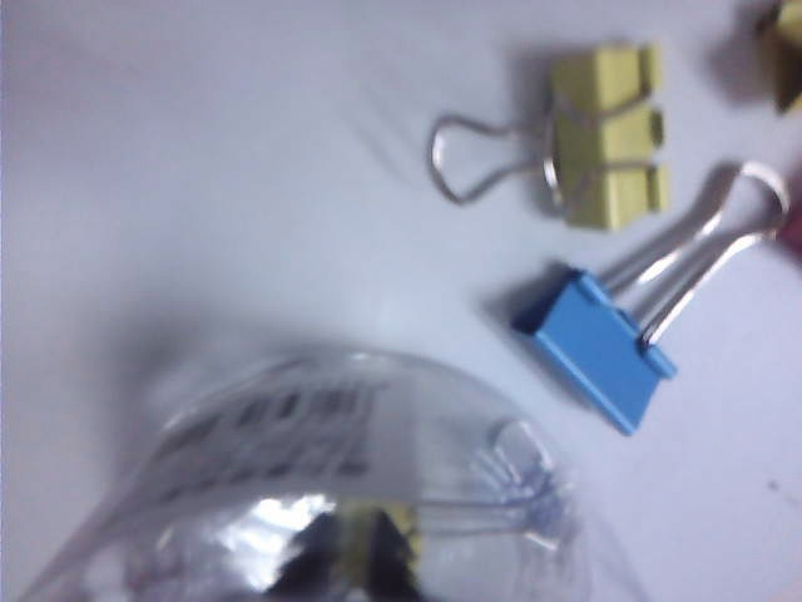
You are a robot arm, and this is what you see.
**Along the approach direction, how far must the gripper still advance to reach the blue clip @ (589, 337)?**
About 1.6 centimeters.

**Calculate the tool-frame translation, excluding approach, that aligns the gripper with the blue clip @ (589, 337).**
Right 3.9 centimeters, up 2.8 centimeters.

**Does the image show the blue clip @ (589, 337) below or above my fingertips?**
Above.

